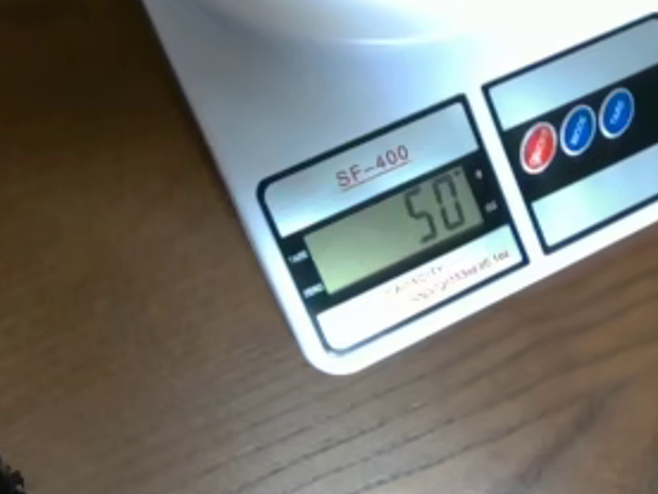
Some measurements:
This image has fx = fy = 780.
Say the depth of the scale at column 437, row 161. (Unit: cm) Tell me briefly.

The depth is 22.6 cm.

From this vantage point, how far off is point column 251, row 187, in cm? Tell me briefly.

21.7 cm.

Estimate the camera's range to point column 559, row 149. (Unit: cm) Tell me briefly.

I'd say 23.3 cm.

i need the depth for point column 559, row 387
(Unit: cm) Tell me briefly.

It's 25.0 cm away.

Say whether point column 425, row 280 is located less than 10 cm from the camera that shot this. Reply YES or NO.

NO

